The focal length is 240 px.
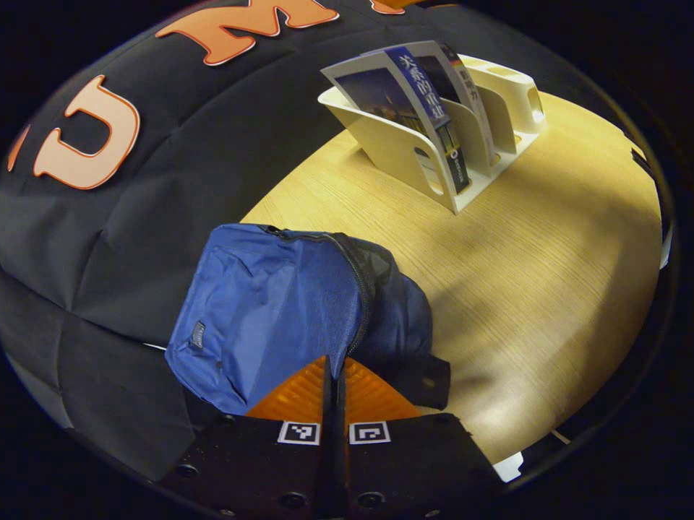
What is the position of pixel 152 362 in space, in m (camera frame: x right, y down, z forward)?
(-0.550, 0.338, 0.422)

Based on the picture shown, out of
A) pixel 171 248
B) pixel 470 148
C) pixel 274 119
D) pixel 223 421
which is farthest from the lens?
pixel 171 248

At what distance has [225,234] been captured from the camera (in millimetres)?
356

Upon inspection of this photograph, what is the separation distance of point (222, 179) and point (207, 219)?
5.32 inches

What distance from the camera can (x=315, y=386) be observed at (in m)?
0.10

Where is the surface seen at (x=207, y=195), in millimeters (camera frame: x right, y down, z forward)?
(-350, -190, 487)

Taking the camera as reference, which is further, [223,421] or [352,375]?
[352,375]

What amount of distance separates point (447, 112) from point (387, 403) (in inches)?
12.81

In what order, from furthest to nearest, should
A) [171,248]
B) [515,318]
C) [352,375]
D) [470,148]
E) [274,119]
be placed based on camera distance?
[171,248]
[274,119]
[470,148]
[515,318]
[352,375]

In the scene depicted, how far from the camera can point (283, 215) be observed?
50.2 cm

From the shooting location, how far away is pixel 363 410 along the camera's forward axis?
78 millimetres

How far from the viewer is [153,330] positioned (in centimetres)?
49.8

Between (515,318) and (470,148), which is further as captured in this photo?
(470,148)

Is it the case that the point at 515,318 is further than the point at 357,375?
Yes

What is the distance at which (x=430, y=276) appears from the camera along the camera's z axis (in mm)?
264

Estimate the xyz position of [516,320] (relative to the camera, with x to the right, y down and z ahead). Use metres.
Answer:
(0.180, 0.069, 0.187)

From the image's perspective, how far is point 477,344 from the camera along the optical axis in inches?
7.80

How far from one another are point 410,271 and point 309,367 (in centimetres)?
19.7

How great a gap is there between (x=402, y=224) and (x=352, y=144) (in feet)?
1.05

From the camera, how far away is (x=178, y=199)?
0.44 metres

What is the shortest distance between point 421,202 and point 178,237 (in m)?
0.60

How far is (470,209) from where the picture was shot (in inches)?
10.57

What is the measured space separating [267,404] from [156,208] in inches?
23.40
